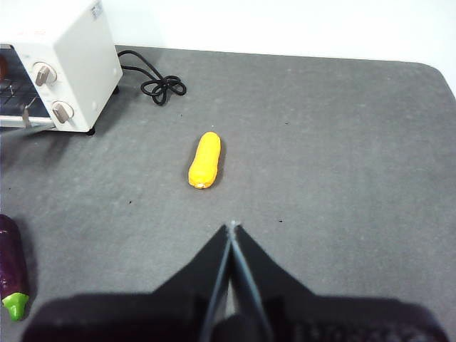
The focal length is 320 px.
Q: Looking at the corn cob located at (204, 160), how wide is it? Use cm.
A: 4.5 cm
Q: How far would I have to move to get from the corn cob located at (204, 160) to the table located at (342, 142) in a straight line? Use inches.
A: 10.8 in
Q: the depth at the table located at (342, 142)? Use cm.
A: 62.2 cm
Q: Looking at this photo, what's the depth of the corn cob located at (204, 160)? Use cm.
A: 53.9 cm
